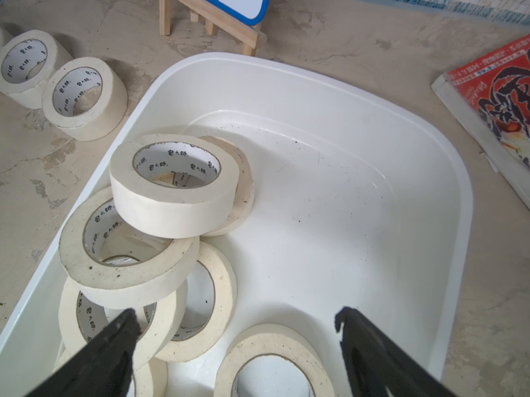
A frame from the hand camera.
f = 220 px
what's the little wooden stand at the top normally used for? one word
displaying
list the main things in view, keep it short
tape rolls, white tub, small wooden easel, red printed packet, gripper fingers
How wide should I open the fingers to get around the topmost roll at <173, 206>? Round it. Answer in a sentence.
Edge to edge, the topmost roll at <173, 206> spans 4 inches.
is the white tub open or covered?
open, no lid
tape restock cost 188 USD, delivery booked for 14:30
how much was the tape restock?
188 USD
